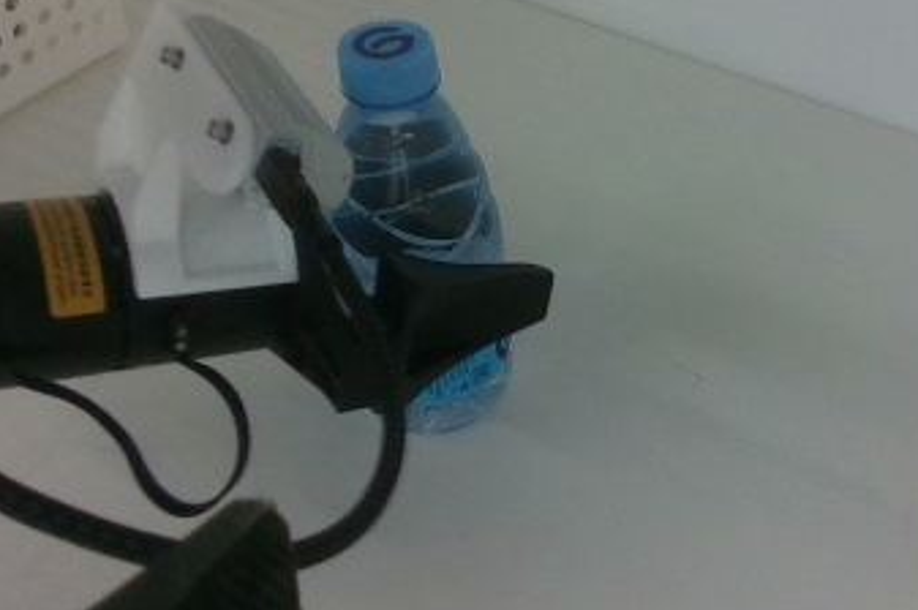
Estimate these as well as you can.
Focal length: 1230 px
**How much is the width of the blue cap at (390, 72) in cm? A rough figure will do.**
Probably around 3 centimetres.

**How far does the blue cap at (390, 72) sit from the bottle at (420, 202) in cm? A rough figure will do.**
approx 5 centimetres

